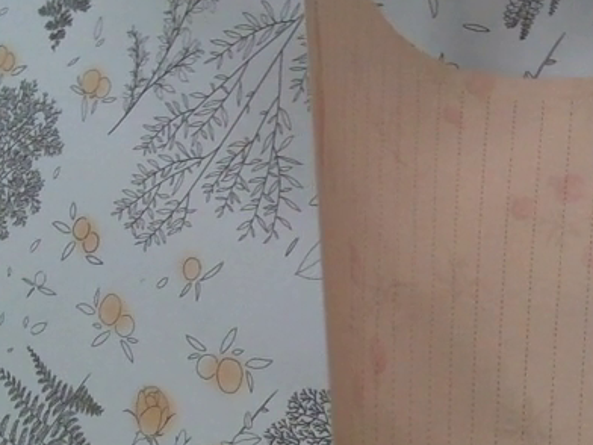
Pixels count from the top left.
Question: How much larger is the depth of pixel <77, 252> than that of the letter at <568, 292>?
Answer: 8.6 centimeters

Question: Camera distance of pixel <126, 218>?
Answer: 24.1 centimeters

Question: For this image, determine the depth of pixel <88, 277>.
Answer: 24.7 centimeters

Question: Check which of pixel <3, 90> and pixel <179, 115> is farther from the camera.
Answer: Pixel <3, 90>

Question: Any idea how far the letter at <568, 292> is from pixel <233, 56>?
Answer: 14.3 centimeters

